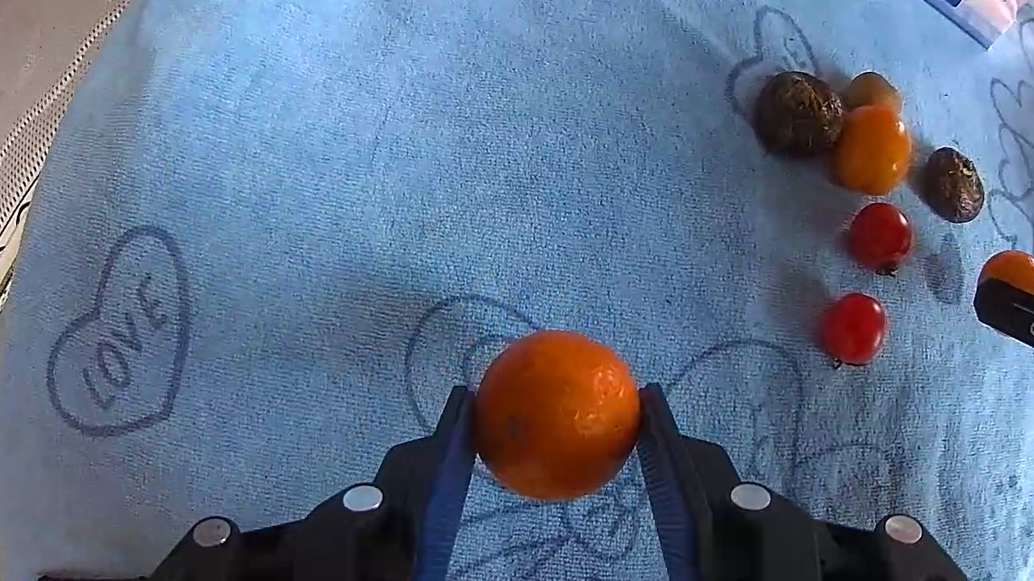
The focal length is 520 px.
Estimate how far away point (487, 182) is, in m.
0.195
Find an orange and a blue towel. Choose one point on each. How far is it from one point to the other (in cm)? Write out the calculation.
Orange: at (558, 408), depth ~ 10.1 cm
Blue towel: at (426, 80), depth ~ 20.2 cm
Gap in the image plane ~ 11.9 cm
Depth gap = 20.2 - 10.1 = 10.1 cm
Total distance = sqrt(gap in the image plane**2 + depth gap**2) = sqrt(11.9**2 + 10.1**2) = 15.6 cm
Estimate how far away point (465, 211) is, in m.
0.191
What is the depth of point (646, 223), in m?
0.196
